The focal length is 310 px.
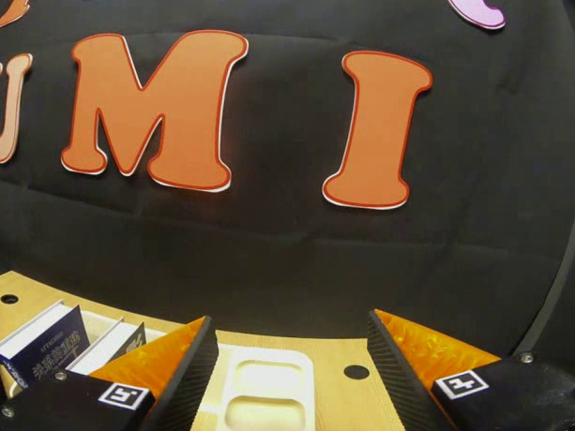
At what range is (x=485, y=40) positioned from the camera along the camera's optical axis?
43.4 cm

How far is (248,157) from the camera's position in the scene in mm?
495

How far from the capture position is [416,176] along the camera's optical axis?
51.6cm

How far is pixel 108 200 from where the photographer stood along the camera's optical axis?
1.743 feet

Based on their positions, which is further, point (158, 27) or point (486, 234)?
point (486, 234)

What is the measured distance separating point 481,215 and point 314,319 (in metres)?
0.44

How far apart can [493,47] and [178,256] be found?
0.84 m

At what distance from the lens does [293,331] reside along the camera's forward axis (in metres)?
0.65

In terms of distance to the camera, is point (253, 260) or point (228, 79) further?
point (253, 260)

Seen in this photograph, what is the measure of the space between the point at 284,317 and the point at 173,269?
0.27 metres

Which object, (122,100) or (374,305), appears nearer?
(122,100)

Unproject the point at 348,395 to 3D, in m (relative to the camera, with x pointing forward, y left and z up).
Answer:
(0.461, -0.113, -0.383)

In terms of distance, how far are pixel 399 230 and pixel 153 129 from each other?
49.7cm

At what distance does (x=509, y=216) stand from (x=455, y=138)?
0.26 meters

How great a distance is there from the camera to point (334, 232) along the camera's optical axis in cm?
54.9

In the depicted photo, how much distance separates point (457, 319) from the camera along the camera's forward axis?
63.7 cm

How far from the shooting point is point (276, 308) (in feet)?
2.06

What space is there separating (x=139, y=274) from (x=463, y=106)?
0.78m

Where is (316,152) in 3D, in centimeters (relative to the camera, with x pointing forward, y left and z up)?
(49.4, -4.9, 11.9)

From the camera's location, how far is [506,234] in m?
0.56

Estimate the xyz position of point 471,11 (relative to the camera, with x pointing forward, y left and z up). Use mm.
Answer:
(414, -406, 478)
